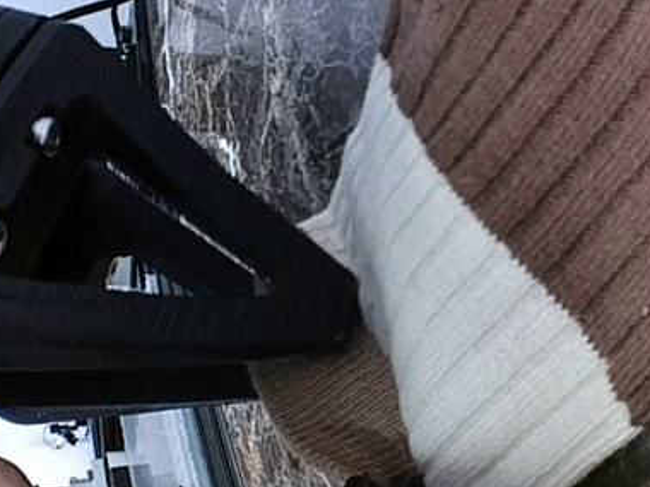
Quick one: depth of point 454,441?
about 7.9 centimeters

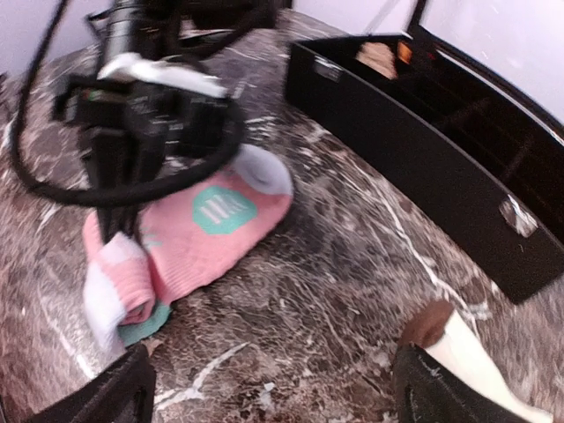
Quick one: depth of point 446,126?
about 27.1 centimeters

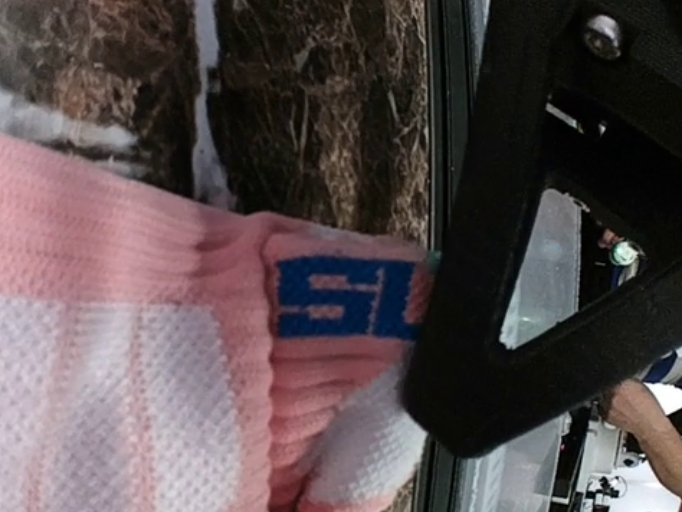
Quick one: depth of point 432,130?
about 16.2 centimeters

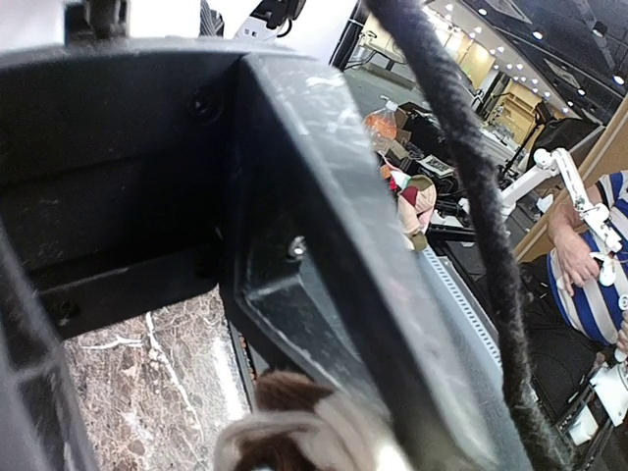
Quick one: depth of point 499,86?
about 419.6 centimeters

